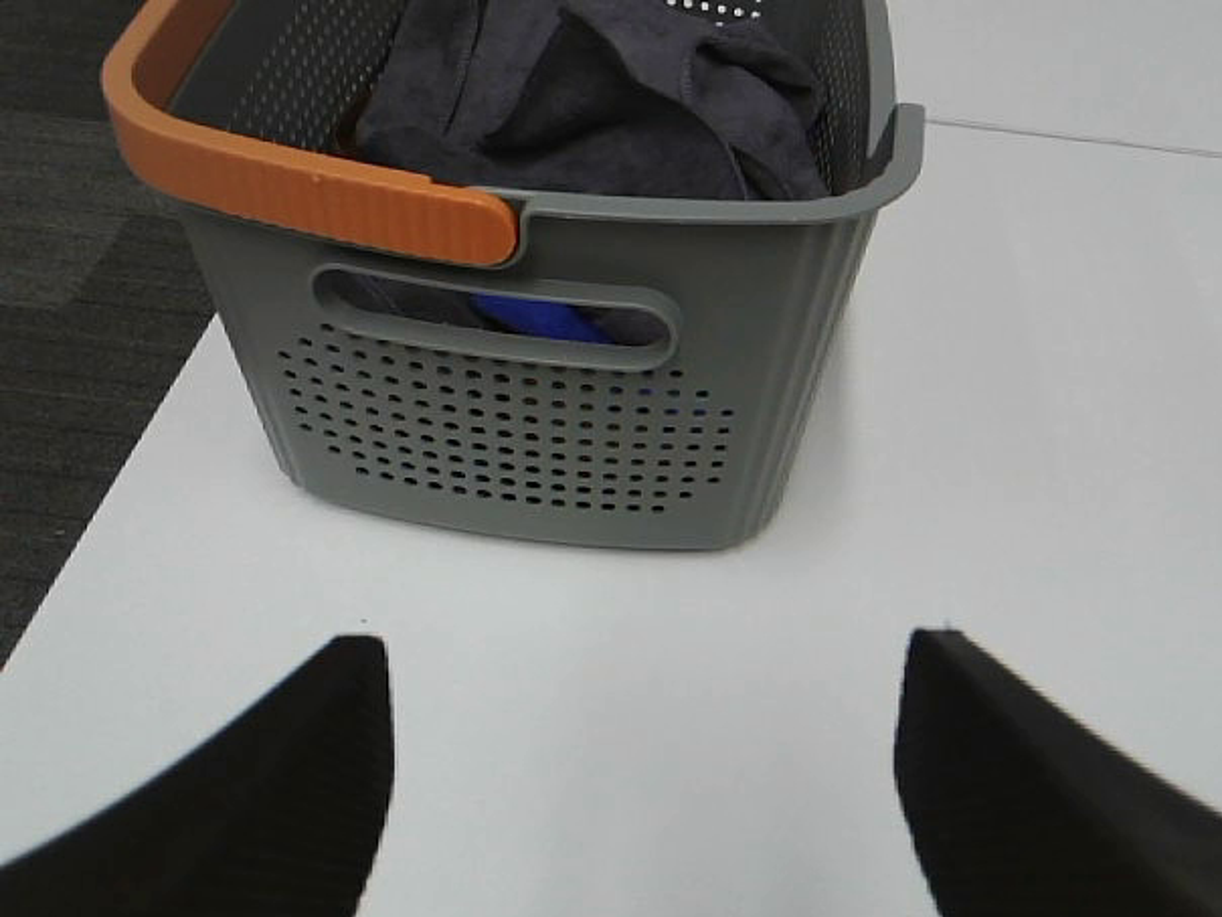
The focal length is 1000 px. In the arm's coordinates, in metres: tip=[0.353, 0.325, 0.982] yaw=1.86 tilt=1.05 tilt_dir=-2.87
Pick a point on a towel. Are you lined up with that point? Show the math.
Towel: at (589, 92)
Where the gripper would land if lowered straight down: below the picture
Offset right in the picture ≈ -0.017 m
Offset up in the picture ≈ 0.377 m
Picture right, in the arm's axes = (cos(yaw), sin(yaw)) = (cos(1.86), sin(1.86)) = (-0.285, 0.958)
Picture up, in the arm's axes = (-sin(yaw), cos(yaw)) = (-0.958, -0.285)
Move = offset right × picture right + offset up × picture up = -0.017 × (-0.285, 0.958) + 0.377 × (-0.958, -0.285) = (-0.356, -0.124) m
New position = tip + move = (0.353, 0.325) + (-0.356, -0.124) = (-0.003, 0.201) m
Length of the move = √((-0.356)² + (-0.124)²) = 0.377 m
Lined up (within 0.02 m)? 0.377 ≥ 0.02, so no
